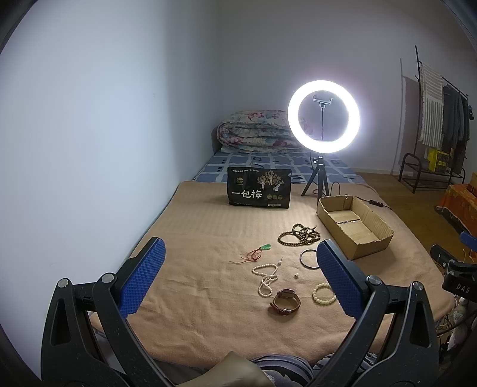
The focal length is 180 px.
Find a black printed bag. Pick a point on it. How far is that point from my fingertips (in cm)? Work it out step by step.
Where the fingertips would meet: at (238, 236), depth ≈ 13.1 cm
Black printed bag: at (250, 186), depth ≈ 68.0 cm
Forward = object depth − fingertip depth = 68.0 − 13.1 = 54.9 cm
Right of the fingertips ≈ 4.4 cm
Down from the fingertips ≈ -4.2 cm
Distance = √(forward² + right² + down²) = √(54.9² + 4.4² + (-4.2)²) = 55.2 cm
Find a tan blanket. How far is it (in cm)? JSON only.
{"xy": [202, 309], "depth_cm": 32.3}
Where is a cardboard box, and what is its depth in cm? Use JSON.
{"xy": [360, 233], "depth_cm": 49.6}
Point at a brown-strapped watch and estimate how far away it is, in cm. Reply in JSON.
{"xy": [285, 293], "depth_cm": 34.0}
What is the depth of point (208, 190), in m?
0.82
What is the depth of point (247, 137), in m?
1.38
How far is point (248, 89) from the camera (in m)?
1.63
